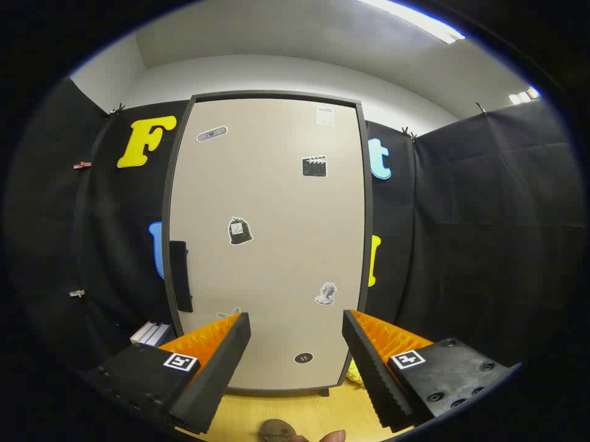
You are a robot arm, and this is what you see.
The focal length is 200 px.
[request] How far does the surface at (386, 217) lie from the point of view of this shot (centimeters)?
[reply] 85cm
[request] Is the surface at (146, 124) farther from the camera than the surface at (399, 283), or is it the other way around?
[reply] The surface at (399, 283)
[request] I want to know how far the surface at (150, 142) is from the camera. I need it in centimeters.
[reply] 62cm
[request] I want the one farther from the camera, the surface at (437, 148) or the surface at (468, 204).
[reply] The surface at (437, 148)
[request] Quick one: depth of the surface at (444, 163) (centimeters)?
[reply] 75cm
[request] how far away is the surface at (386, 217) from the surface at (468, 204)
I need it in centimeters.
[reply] 42cm
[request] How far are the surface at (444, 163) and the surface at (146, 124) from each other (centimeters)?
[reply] 140cm
